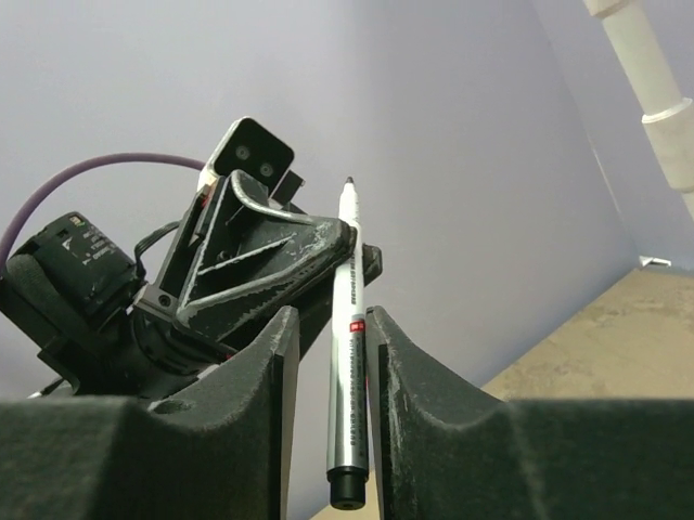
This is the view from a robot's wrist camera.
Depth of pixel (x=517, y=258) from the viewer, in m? 0.758 metres
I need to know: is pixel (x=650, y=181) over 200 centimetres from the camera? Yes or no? no
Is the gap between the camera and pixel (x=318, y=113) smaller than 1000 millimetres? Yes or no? yes
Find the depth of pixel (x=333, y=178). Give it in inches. 26.2 inches
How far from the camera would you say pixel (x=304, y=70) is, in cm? 63.7 centimetres
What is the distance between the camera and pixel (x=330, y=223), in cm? 17.1 centimetres
